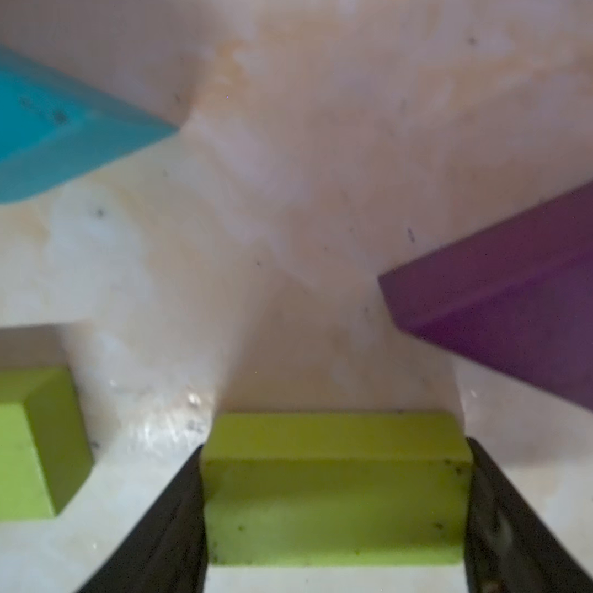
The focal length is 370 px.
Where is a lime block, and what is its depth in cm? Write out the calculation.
Position in the image: (336, 506)
Edge pixels: (205, 490), (469, 489)
Size in the image = sqrt((469 - 205)**2 + (490 - 489)**2) = 264 px
Real size ~ 5.8 cm
Depth = focal length * real size / size in the image = 370 * 5.8 / 264 = 8.1 cm
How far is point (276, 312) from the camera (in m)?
0.092
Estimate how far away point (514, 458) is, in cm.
10.0
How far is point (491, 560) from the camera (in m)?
0.078
